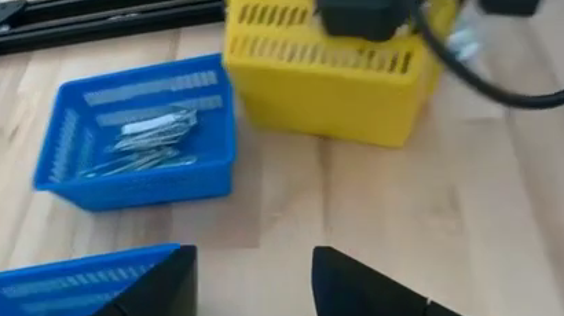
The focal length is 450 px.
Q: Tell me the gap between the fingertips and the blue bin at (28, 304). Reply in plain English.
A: 25.5 cm in a straight line.
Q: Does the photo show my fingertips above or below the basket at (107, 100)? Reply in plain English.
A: In the photo, the fingertips are below the basket at (107, 100).
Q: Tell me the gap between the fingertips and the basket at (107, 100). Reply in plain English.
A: 31.6 cm in a straight line.
